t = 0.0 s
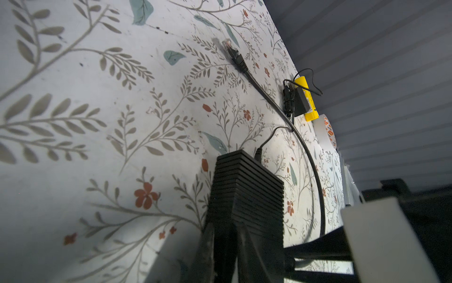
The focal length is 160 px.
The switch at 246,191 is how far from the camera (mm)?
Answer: Roughly 112mm from the viewpoint.
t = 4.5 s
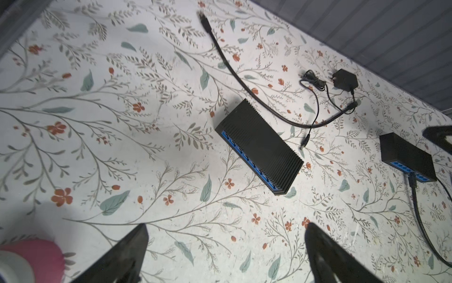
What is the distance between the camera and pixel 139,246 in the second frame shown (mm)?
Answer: Somewhere near 86mm.
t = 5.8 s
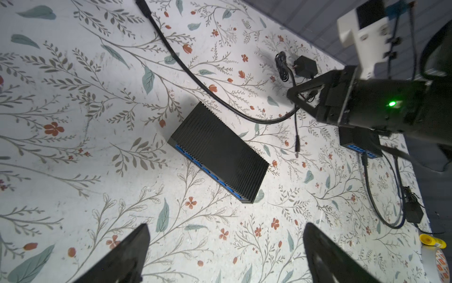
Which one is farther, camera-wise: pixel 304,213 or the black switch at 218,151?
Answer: Pixel 304,213 sits farther back.
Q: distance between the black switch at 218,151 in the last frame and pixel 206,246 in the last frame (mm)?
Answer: Approximately 116mm.
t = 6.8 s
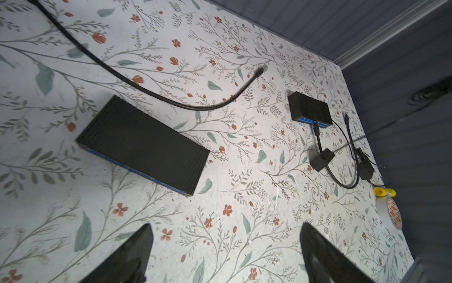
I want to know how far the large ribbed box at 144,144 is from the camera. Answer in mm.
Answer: 196mm from the camera.
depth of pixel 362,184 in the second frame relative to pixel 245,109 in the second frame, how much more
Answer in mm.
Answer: Estimated 79mm.
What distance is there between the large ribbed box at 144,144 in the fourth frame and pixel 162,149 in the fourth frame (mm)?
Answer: My estimate is 23mm.
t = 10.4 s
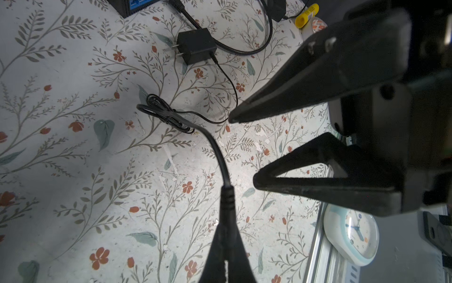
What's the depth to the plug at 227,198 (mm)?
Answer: Its depth is about 68mm.
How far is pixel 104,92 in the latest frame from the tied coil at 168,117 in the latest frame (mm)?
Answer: 76mm or so.
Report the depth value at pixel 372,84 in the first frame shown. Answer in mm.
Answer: Looks like 430mm.
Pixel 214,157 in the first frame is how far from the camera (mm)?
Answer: About 137mm.
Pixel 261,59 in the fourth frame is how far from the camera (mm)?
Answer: It's about 418mm away.
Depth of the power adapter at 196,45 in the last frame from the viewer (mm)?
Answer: It's about 231mm away.
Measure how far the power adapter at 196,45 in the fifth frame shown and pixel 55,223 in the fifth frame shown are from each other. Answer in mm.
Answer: roughly 248mm
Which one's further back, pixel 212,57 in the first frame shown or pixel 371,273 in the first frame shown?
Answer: The farther one is pixel 212,57 in the first frame shown.
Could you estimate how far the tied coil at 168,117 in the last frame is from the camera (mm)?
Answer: Depth: 214mm.
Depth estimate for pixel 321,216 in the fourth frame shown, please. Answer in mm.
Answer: 358mm from the camera.
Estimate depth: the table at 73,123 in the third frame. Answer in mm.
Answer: Its depth is about 176mm.
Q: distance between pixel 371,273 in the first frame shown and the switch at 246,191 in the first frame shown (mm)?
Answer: About 68mm.
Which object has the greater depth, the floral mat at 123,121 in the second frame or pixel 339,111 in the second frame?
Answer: Pixel 339,111 in the second frame.
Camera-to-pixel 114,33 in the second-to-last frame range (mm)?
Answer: I'd estimate 244mm.
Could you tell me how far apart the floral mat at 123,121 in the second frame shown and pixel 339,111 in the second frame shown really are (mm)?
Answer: Roughly 441mm.
